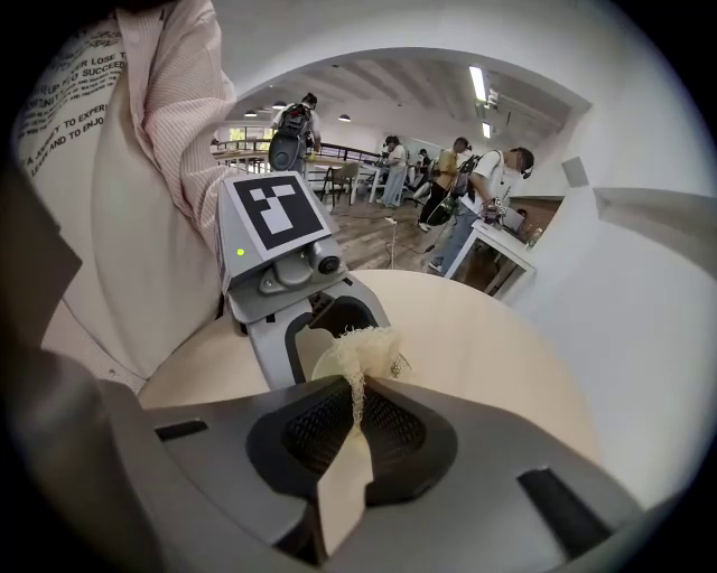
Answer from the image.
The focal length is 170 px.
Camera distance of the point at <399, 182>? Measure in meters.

I'd say 3.142 m.

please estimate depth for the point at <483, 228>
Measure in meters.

Approximately 1.021 m.

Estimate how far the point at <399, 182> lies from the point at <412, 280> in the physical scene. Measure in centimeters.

They're about 364.5 cm apart.

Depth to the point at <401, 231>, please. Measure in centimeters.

232.9 cm.

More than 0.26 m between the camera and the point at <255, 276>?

No

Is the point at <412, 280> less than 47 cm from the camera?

Yes

